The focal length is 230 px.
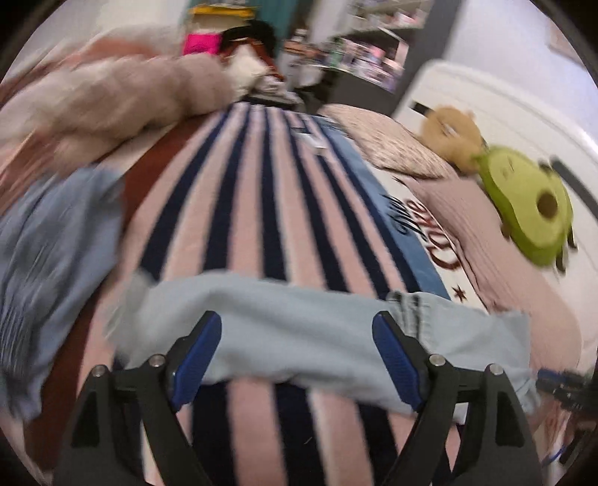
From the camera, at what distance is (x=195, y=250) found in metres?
0.243

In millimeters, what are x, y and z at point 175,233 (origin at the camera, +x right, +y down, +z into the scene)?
(-148, -21, 249)

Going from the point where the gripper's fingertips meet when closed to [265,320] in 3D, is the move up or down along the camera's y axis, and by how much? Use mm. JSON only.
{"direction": "down", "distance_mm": 26}

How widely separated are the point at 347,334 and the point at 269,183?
0.289 metres

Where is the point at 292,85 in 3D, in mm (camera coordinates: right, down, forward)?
(-47, -1477, 1646)

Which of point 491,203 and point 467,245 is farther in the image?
point 491,203

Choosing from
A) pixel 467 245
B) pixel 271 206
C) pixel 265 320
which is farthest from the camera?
pixel 467 245

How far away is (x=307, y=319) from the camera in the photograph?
0.205m

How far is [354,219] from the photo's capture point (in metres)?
0.386

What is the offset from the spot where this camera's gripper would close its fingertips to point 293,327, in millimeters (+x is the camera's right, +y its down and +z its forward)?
(-4, 34, 69)

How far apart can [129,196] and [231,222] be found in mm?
168

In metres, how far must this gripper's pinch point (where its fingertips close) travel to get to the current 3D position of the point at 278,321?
0.073

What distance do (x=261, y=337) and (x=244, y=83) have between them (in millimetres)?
1640

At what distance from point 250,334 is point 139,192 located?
0.880 feet

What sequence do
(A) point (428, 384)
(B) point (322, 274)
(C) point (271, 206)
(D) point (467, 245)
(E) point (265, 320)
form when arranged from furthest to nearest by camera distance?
1. (D) point (467, 245)
2. (C) point (271, 206)
3. (B) point (322, 274)
4. (E) point (265, 320)
5. (A) point (428, 384)

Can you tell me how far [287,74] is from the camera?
2.022m

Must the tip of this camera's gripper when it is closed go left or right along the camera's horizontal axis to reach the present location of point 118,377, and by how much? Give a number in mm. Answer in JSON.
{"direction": "left", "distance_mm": 66}

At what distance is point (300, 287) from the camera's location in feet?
0.781

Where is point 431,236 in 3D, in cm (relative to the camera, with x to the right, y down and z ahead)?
(28.7, -3.3, 43.0)

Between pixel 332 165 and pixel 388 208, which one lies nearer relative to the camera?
pixel 388 208

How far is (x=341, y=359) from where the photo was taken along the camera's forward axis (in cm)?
19.2

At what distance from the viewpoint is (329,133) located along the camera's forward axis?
75.1cm

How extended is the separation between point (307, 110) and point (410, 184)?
1339 millimetres

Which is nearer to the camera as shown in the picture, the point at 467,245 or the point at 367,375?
the point at 367,375

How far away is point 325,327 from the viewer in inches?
8.08

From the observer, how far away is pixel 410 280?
31.6 cm
